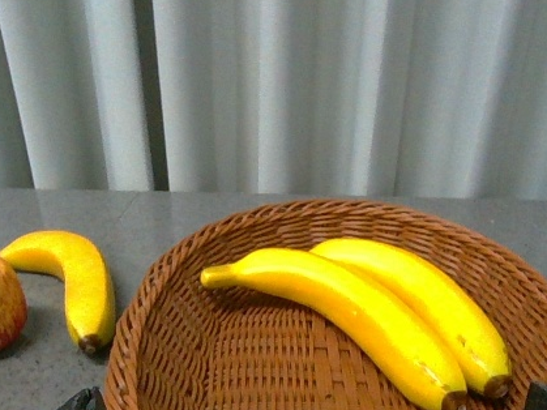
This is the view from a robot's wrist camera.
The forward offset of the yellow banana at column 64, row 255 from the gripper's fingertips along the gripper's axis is 301 mm.
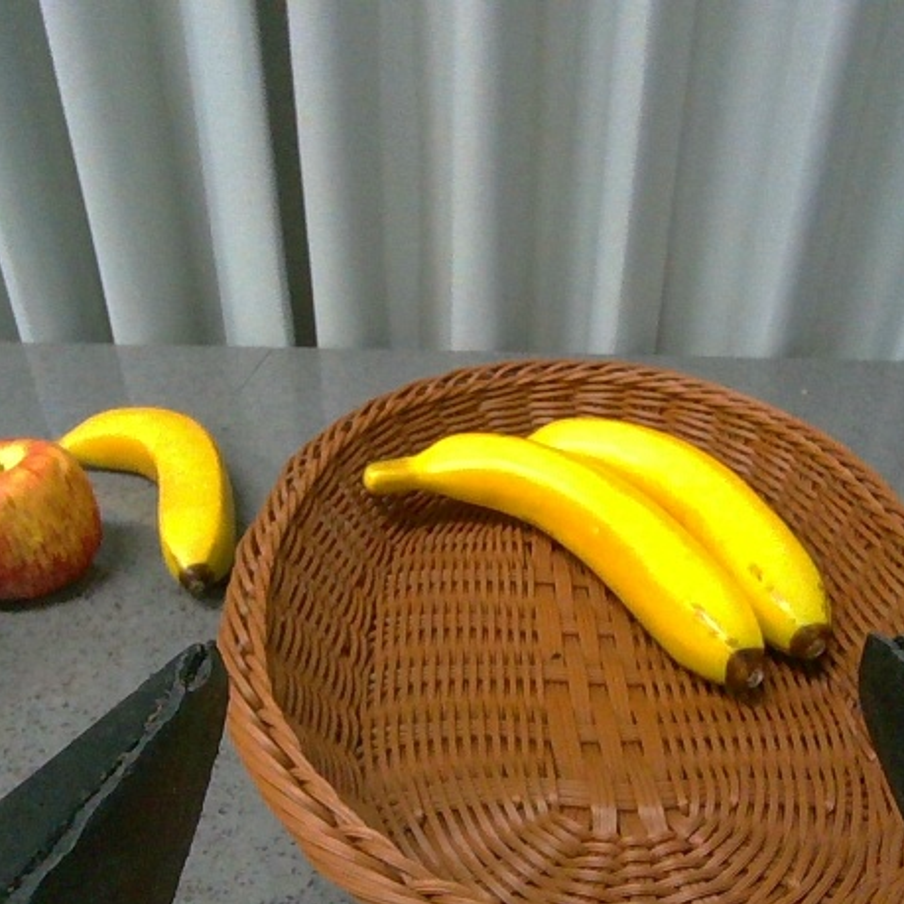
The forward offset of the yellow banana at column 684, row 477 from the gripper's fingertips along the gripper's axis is 239 mm.
